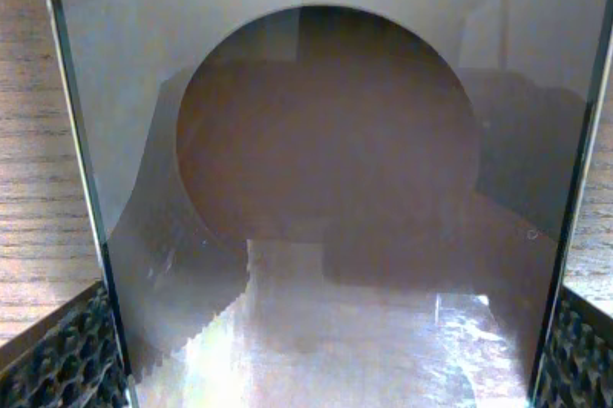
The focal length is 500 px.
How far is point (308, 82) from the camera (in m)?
0.08
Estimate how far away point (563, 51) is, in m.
0.08
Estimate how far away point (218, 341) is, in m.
0.10
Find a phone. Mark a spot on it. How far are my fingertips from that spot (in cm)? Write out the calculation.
Where the fingertips would meet: pixel (339, 312), depth ≈ 9.5 cm
Phone: pixel (334, 19), depth ≈ 7.6 cm
Forward = object depth - fingertip depth = 7.6 - 9.5 = -1.9 cm
Right of the fingertips ≈ 0.0 cm
Down from the fingertips ≈ -5.1 cm
Distance = √(forward² + right² + down²) = √((-1.9)² + 0.0² + (-5.1)²) = 5.4 cm
